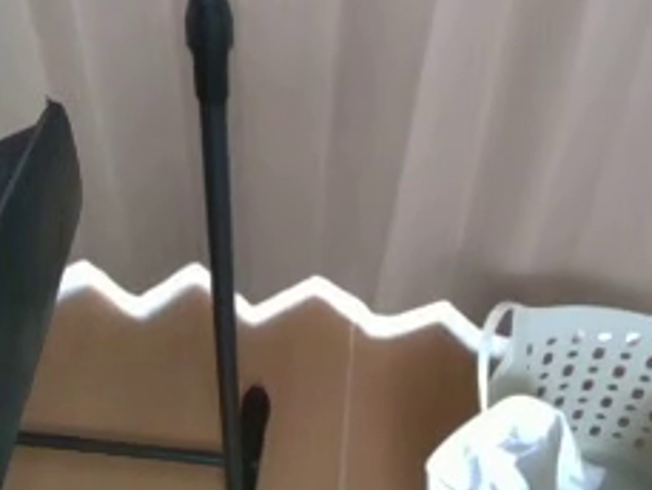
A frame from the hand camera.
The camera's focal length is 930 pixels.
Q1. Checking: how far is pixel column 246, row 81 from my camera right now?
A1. That's 116.8 cm.

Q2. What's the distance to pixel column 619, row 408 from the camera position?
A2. 127.1 cm or so.

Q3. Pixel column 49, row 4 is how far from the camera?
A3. The camera is 112.4 cm from pixel column 49, row 4.

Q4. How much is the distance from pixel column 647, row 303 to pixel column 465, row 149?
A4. Estimated: 44.2 cm.

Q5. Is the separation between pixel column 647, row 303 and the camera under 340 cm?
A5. yes

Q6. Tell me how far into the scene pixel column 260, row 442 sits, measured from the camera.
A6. 133.9 cm from the camera.

